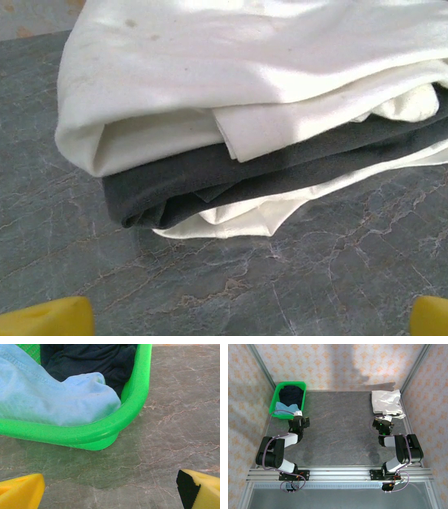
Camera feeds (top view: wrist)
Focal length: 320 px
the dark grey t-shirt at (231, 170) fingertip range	0.071 m
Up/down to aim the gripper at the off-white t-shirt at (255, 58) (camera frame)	up
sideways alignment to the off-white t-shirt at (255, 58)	0.002 m right
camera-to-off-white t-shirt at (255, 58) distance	0.159 m
